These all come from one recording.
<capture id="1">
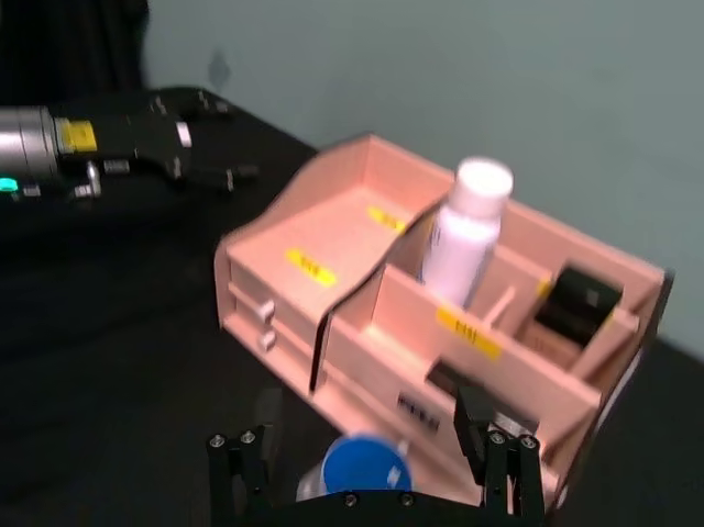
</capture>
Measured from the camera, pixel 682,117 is 15.1 in away.
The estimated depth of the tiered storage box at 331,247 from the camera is 14.2 in.
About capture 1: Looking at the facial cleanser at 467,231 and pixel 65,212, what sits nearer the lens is the facial cleanser at 467,231.
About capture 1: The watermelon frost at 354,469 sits 9.8 in from the camera.
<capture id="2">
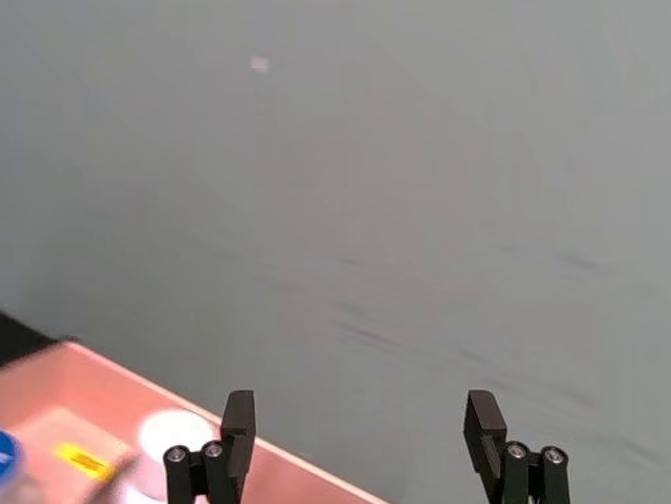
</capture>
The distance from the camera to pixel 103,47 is 20.1 in.
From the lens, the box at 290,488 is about 13.2 in away.
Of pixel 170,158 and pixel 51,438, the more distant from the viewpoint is pixel 170,158.
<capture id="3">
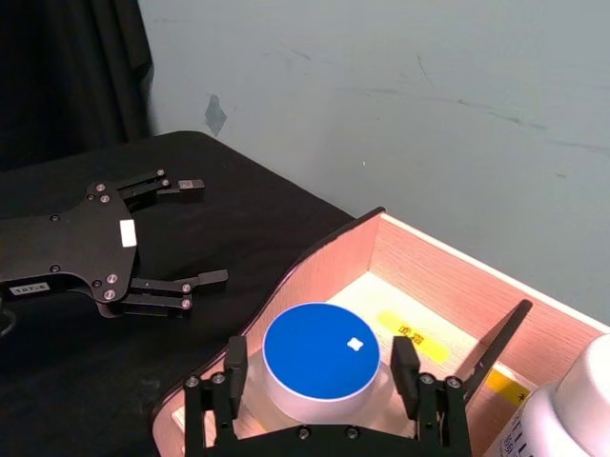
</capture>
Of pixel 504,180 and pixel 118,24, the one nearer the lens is pixel 504,180.
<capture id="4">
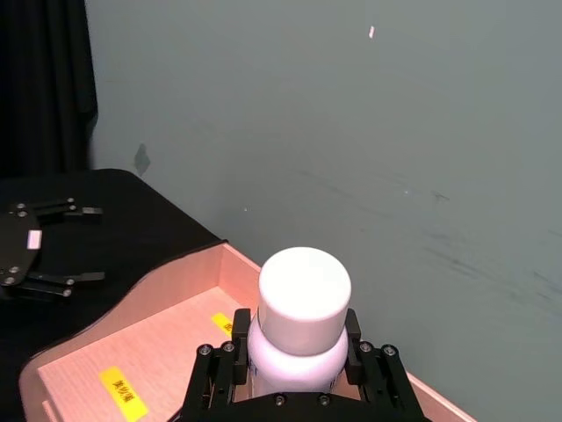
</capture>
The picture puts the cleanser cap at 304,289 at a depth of 4.8 in.
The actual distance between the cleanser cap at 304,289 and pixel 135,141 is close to 29.5 in.
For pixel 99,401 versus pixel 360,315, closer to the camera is pixel 99,401.
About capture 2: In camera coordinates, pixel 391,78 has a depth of 16.6 in.
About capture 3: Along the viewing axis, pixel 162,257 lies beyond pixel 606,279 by 3.8 in.
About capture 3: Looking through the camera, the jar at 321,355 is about 5.8 in away.
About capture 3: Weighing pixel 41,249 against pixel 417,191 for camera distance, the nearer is pixel 41,249.
